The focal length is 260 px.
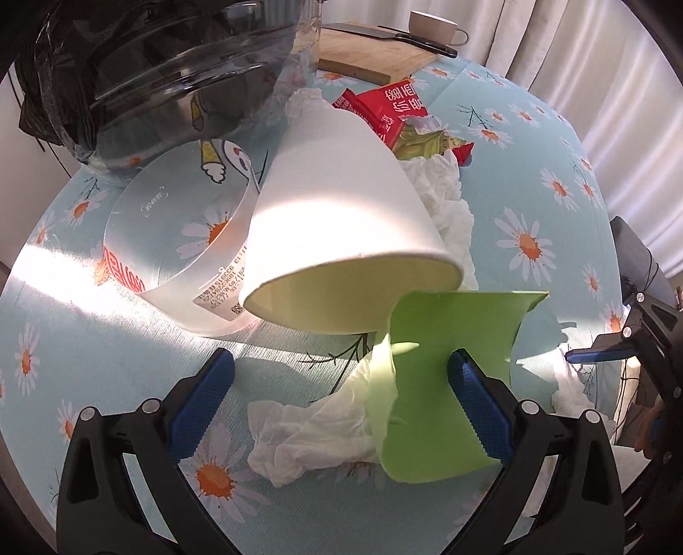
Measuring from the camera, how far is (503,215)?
16.9 centimetres

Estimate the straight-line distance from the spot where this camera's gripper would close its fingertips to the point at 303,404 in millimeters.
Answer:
36

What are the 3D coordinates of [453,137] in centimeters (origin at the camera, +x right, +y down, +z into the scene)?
(8.1, -10.0, 15.6)

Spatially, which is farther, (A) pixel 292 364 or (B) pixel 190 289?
(A) pixel 292 364

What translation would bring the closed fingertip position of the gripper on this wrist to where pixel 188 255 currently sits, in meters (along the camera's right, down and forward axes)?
(-0.088, -0.047, 0.003)

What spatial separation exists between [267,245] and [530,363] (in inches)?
6.14

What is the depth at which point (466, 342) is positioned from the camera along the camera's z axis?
10.1 cm

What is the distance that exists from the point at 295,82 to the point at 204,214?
0.12 m

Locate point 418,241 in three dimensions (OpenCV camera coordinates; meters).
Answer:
(0.019, -0.009, 0.062)

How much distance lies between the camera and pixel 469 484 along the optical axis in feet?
0.30

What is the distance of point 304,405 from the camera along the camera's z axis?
0.352 ft

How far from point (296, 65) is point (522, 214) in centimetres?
20.8

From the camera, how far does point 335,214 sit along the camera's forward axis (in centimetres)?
6.5

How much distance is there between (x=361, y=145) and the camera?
0.285 feet

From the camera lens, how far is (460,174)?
0.18 metres

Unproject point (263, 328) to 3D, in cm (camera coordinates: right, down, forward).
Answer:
(-3.7, 2.4, 12.1)

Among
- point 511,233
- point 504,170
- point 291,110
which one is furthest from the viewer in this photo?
point 504,170

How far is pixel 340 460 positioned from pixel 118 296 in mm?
155

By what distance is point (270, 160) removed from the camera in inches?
6.71

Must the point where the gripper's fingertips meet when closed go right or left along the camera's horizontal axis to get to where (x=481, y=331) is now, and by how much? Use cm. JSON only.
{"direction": "right", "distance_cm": 6.0}

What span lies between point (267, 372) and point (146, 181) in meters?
0.11

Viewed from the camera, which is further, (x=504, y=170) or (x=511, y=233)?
(x=504, y=170)

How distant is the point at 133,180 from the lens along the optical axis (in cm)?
8.5

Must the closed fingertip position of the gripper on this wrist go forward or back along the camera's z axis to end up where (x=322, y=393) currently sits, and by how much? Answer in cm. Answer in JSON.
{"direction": "back", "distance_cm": 2.0}

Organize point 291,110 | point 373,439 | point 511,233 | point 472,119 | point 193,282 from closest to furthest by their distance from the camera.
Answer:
point 193,282 → point 373,439 → point 291,110 → point 511,233 → point 472,119

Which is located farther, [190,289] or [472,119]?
[472,119]

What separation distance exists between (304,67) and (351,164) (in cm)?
14.8
